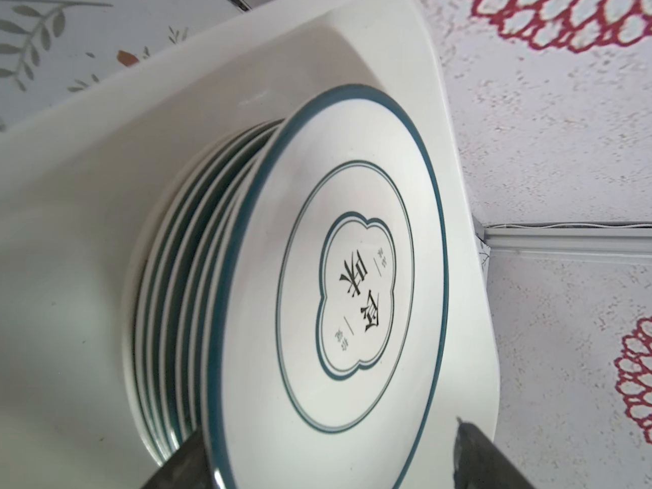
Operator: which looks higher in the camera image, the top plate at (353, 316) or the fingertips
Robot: The top plate at (353, 316) is higher in the camera image.
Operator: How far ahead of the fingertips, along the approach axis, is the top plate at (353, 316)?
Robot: The top plate at (353, 316) is 6.8 centimetres ahead.
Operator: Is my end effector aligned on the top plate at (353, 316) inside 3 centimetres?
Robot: Yes
